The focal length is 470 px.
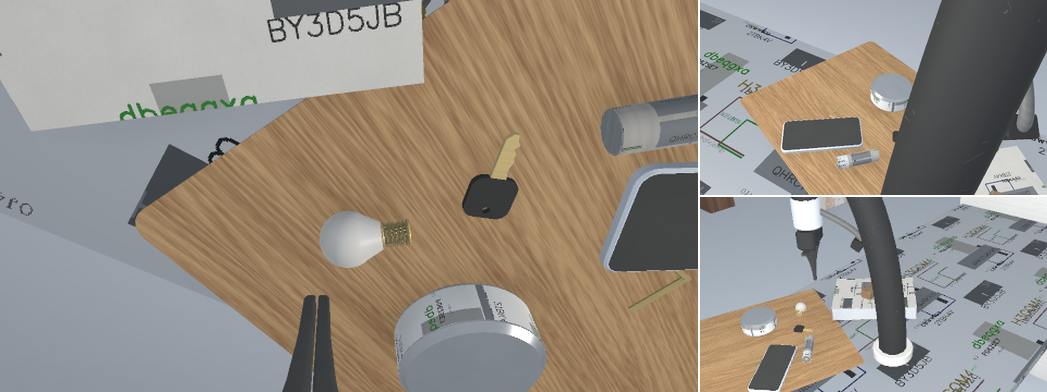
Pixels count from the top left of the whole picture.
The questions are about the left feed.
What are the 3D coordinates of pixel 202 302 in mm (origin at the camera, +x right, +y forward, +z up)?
(-422, 1352, -306)

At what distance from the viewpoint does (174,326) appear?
4.633ft

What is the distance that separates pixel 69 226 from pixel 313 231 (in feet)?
0.421

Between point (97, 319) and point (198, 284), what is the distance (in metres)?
1.333

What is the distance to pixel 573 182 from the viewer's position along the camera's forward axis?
0.766ft

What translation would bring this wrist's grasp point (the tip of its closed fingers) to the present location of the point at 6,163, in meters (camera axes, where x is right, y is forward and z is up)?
(-0.154, 0.083, 0.047)

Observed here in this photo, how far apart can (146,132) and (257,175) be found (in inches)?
2.12

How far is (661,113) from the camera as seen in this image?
0.637 feet

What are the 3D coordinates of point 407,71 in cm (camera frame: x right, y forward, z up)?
(2.0, 16.3, 4.3)

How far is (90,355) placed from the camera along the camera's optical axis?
1.491 metres

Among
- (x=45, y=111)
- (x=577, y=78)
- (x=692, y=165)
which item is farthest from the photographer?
(x=692, y=165)

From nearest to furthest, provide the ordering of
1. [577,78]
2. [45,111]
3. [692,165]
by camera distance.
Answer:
[45,111] → [577,78] → [692,165]

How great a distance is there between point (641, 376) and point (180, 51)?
1.189 ft

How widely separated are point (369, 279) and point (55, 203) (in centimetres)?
17.0

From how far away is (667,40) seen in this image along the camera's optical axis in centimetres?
19.3

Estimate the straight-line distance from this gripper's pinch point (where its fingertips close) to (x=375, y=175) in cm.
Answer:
10.1

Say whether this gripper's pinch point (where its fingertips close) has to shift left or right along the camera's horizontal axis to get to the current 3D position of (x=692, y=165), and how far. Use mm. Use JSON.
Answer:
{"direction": "right", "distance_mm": 173}

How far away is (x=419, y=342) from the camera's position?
0.256m

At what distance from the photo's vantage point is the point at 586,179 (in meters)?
0.233

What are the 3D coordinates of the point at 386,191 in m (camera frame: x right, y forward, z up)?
(0.019, 0.235, 0.002)

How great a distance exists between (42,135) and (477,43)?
198 mm

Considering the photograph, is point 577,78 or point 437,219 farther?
point 437,219

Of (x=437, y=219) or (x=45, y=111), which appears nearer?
(x=45, y=111)

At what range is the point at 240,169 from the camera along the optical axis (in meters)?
0.227

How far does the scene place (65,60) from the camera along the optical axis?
0.522 feet

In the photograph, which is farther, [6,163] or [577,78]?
[6,163]
